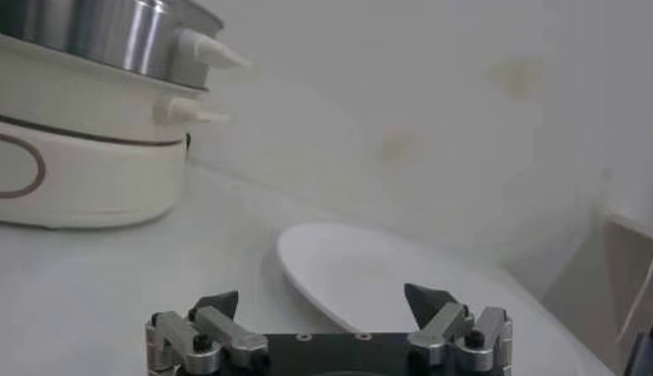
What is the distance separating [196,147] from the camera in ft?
2.444

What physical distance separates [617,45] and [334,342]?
31.03 inches

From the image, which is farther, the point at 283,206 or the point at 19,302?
the point at 283,206

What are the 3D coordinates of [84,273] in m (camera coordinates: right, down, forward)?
(-0.186, 0.066, 0.308)

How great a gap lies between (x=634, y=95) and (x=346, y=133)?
0.494m

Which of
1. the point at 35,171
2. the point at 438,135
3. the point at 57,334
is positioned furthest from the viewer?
the point at 438,135

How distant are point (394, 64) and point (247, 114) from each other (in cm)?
26.7

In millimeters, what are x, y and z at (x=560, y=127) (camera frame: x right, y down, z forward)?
(407, -105, 742)

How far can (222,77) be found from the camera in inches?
28.38

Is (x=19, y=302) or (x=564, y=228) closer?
(x=19, y=302)

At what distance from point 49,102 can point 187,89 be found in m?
0.117

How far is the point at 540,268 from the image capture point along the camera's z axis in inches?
31.50

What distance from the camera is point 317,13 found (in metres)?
0.700

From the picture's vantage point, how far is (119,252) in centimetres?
35.7

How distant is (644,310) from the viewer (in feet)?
2.006

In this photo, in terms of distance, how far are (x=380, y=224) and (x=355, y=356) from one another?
632 millimetres

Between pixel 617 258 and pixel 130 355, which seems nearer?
pixel 130 355

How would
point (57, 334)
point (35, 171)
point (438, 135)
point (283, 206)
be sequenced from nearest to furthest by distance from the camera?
point (57, 334) → point (35, 171) → point (283, 206) → point (438, 135)

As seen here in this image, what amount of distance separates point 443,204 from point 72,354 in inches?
25.79

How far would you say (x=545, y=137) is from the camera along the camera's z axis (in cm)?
74.6

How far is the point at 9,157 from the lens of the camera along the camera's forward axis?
31.1 centimetres

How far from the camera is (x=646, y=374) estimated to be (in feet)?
1.812

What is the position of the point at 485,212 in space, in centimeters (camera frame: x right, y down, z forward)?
(29.1, 4.5, 77.6)
